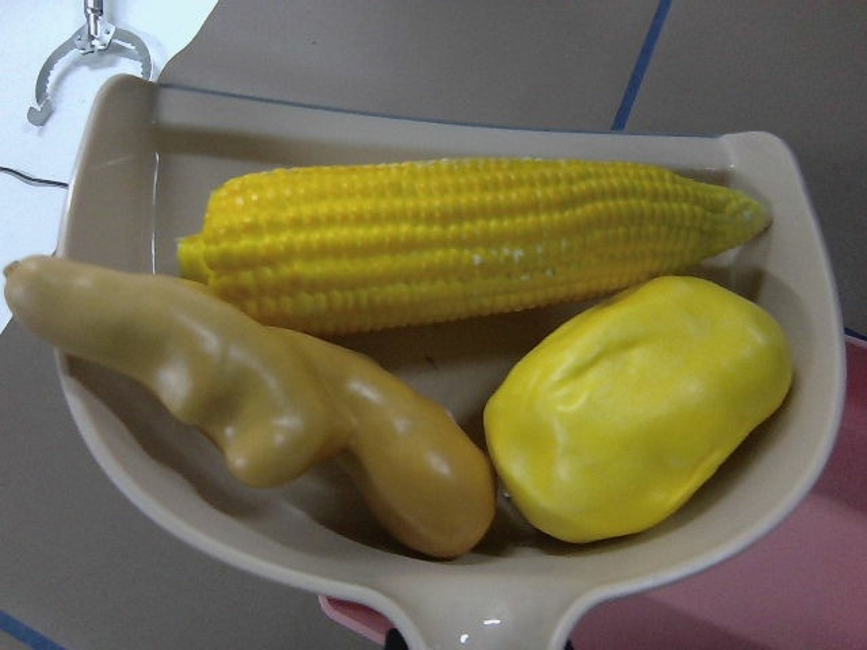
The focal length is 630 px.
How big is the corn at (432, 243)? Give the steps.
Real size ≈ 18.4 cm
Edge pixels: (179, 258), (767, 225)
Apparent size = √((767 - 179)² + (258 - 225)²) = 589 px
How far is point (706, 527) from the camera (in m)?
0.154
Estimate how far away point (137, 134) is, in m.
0.212
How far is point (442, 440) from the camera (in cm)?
16.2
